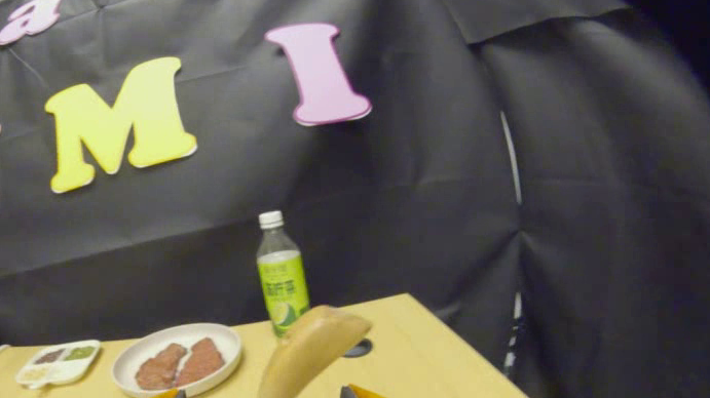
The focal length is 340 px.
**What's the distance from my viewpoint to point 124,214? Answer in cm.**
56.5 centimetres

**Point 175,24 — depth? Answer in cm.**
63.9 centimetres

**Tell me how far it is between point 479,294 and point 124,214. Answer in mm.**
891 millimetres

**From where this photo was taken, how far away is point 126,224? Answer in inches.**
22.2 inches

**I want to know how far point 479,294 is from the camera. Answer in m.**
0.810 metres

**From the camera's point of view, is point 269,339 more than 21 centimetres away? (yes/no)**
yes

